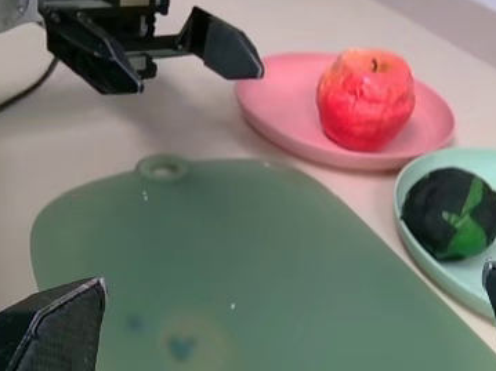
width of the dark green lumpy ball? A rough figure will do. 0.06 m
